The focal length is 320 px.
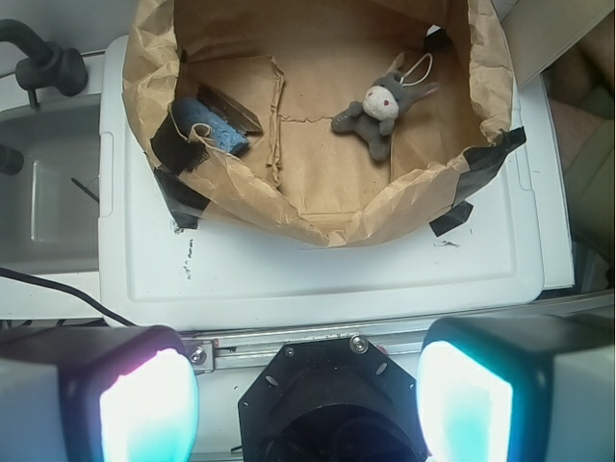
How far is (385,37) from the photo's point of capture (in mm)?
293

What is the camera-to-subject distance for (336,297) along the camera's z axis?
0.29 meters

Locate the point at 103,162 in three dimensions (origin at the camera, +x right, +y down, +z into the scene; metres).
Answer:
(-0.183, -0.071, 0.298)

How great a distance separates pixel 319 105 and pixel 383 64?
76 millimetres

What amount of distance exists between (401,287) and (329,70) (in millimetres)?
216

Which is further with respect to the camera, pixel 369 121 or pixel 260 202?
pixel 369 121

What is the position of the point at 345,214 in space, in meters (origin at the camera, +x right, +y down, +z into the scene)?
(0.048, -0.020, 0.289)

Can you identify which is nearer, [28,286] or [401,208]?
[401,208]

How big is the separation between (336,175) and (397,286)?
115 millimetres

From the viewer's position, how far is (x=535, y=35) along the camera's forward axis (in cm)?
24.8

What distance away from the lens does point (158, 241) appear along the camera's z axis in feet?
0.96

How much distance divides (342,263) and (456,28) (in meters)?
0.20

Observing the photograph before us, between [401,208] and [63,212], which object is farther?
[63,212]

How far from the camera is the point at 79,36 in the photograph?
299mm

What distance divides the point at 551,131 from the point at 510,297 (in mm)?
175

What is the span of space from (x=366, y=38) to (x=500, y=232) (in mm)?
225

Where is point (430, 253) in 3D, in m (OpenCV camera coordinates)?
(0.128, 0.016, 0.290)

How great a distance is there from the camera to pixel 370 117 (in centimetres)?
26.6

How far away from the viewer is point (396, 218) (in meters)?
0.18

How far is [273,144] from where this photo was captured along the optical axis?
0.962 ft

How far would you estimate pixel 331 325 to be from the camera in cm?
28.4
